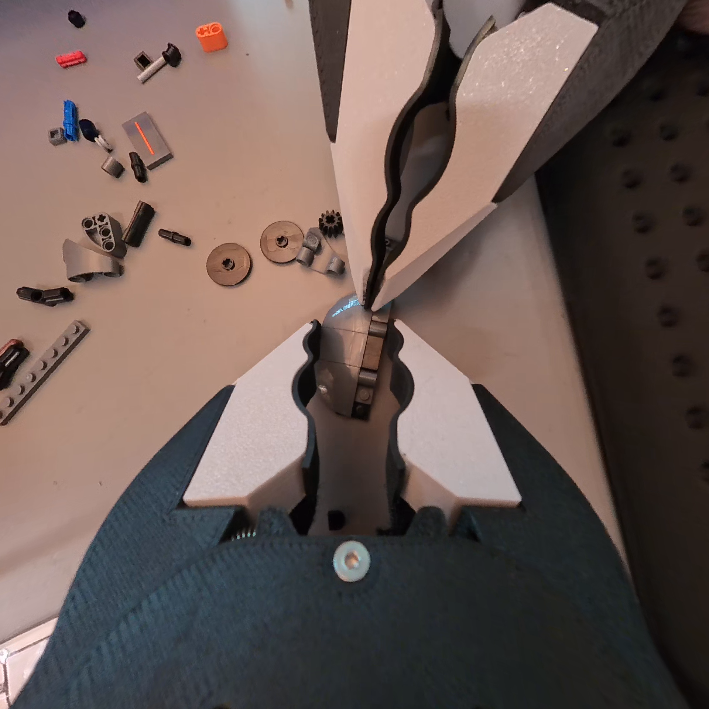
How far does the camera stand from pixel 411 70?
84 millimetres

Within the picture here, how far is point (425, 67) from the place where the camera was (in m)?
0.083

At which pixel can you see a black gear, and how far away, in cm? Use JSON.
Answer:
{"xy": [330, 222], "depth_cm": 15.9}

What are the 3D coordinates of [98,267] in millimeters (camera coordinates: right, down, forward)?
(-133, -45, 155)

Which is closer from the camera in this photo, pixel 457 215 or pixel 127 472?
pixel 457 215

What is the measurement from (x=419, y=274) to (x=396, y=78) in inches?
2.40

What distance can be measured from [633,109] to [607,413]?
14.5cm

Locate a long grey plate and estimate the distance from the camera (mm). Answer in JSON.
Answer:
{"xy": [42, 368], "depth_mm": 153}

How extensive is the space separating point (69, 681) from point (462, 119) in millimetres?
139

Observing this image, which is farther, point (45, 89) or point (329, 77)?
point (45, 89)

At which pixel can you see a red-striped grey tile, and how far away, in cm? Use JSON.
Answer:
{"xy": [147, 140], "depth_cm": 17.0}

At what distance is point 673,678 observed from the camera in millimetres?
122

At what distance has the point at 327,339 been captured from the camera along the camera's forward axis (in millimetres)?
148

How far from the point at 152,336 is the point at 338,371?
10.2 cm

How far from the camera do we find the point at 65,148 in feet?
0.571

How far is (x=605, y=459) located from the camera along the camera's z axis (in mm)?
142

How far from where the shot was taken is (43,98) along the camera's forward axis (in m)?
0.179

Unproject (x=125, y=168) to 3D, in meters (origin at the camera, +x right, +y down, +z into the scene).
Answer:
(-0.132, -0.107, 0.171)

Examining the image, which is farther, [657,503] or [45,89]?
[45,89]

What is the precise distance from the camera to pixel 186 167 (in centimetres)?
17.0

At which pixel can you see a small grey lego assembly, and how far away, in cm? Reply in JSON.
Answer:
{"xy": [345, 353], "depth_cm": 14.5}

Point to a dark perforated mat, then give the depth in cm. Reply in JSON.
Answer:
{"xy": [633, 268], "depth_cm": 13.3}
